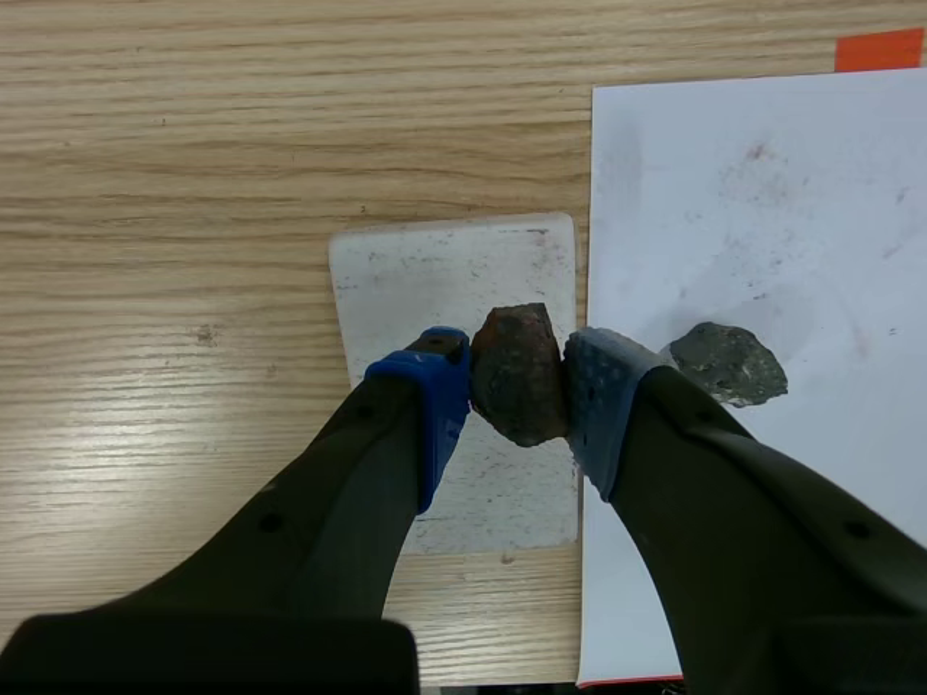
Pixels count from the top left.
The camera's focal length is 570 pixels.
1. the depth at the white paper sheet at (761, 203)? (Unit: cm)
Approximately 15 cm
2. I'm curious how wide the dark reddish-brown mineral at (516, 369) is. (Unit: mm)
Approximately 22 mm
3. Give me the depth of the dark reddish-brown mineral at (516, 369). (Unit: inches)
Approximately 5 in
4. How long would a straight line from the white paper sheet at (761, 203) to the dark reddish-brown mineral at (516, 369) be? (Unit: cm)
Approximately 8 cm
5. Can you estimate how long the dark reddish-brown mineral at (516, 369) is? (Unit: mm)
Approximately 33 mm
